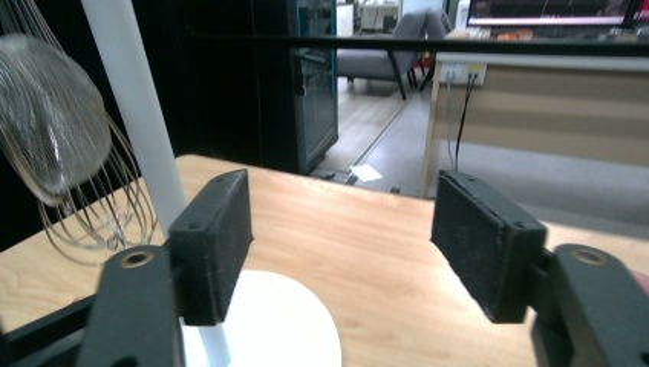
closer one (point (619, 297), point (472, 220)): point (619, 297)
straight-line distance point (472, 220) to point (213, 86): 1.53 meters
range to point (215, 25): 1.32 meters
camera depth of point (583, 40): 0.87 meters
